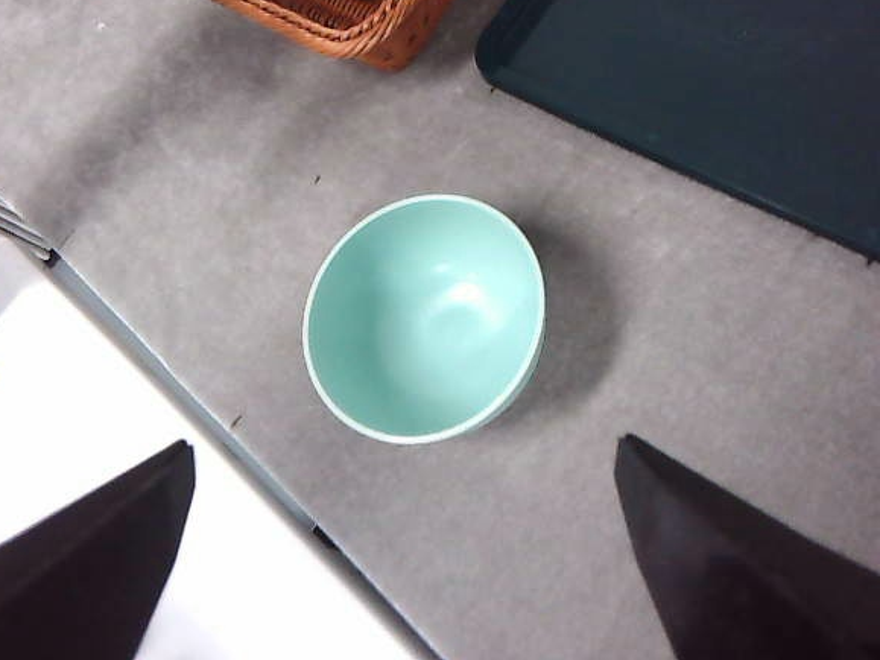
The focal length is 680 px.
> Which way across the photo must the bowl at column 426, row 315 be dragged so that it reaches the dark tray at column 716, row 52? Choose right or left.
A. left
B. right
B
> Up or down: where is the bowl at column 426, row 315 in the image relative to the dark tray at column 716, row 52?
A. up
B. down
B
